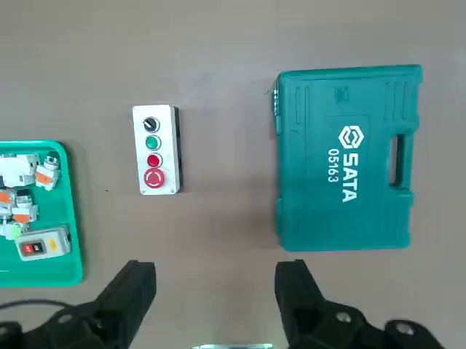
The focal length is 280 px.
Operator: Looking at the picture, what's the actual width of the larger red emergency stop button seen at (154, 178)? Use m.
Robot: 0.038 metres.
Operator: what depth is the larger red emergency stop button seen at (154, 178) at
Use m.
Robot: 0.527 metres.
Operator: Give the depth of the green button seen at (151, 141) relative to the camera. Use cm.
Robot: 51.9 centimetres.
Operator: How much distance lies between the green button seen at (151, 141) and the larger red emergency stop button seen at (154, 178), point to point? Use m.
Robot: 0.069 metres.
